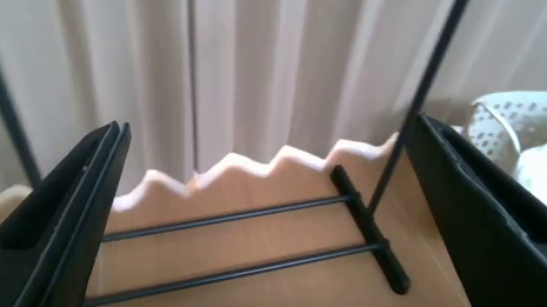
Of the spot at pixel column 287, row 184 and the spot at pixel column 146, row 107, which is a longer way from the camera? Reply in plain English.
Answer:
My answer is the spot at pixel column 287, row 184.
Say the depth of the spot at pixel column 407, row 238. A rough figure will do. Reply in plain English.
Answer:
Depth: 108 cm.
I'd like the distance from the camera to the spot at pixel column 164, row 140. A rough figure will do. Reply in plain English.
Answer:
The camera is 102 cm from the spot at pixel column 164, row 140.
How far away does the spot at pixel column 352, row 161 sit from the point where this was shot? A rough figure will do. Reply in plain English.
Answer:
Depth: 128 cm.
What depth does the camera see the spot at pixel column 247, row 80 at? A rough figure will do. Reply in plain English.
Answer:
The spot at pixel column 247, row 80 sits about 99 cm away.
